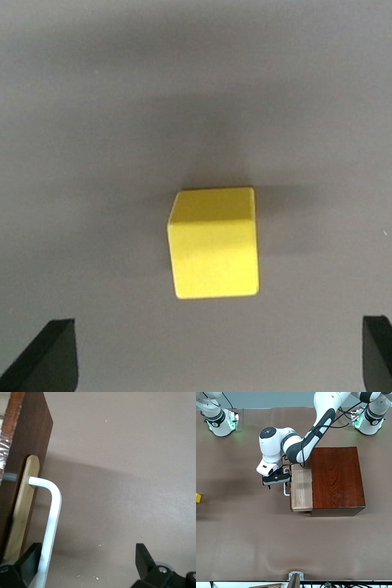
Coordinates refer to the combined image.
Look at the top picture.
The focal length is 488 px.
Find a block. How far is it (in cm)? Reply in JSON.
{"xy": [213, 241], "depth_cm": 27.8}
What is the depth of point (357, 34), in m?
0.287
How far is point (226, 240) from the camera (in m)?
0.277
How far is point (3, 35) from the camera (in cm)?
28.7
